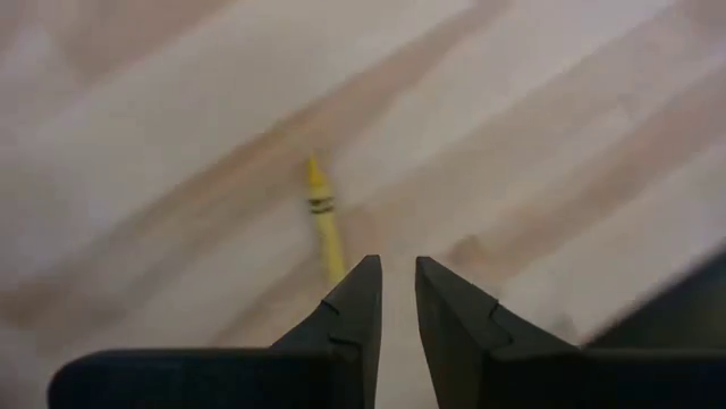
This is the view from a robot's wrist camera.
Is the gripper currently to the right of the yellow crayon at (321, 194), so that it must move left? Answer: yes
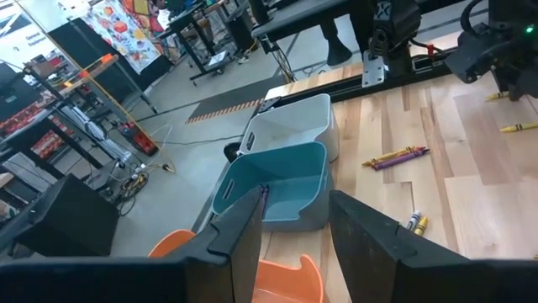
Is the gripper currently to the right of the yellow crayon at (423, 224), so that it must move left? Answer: no
